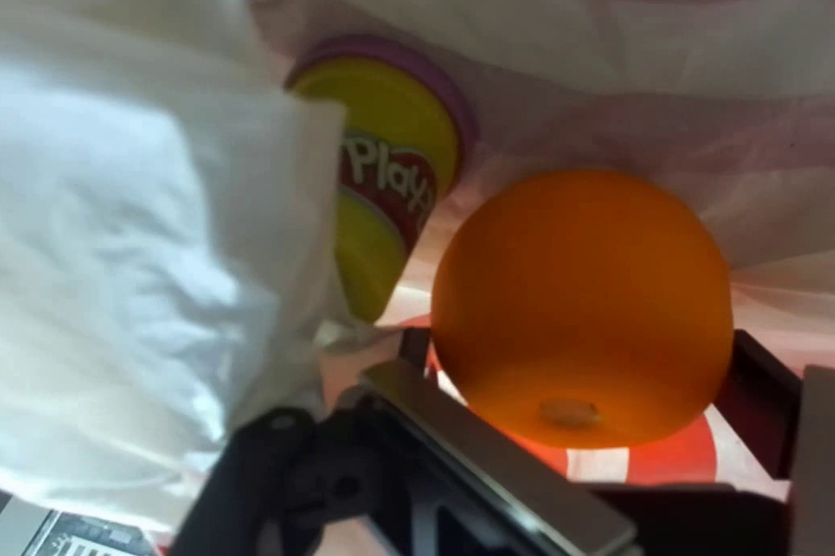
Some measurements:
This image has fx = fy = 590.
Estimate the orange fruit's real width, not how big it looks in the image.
7 cm
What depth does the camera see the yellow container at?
12 cm
